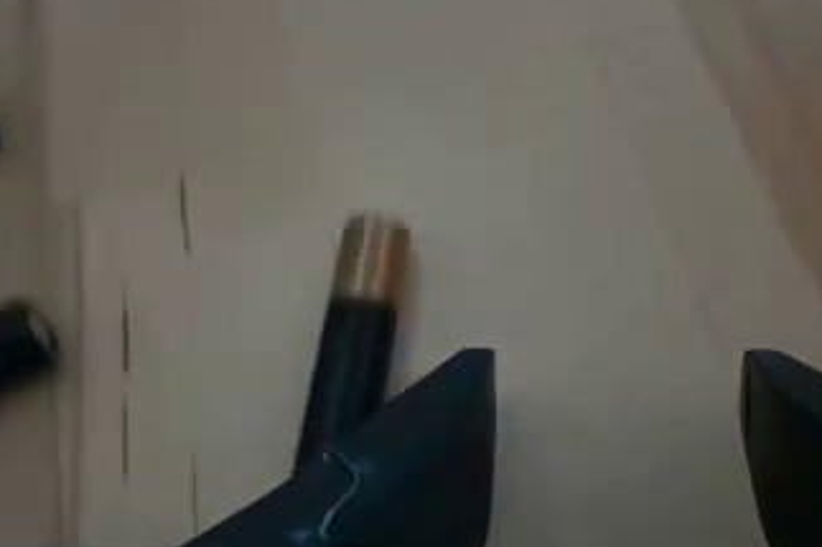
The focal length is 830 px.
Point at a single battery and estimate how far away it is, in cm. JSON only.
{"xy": [349, 332], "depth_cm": 11.3}
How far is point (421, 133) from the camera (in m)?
0.14
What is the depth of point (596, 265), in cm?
12.7
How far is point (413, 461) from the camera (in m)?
0.07
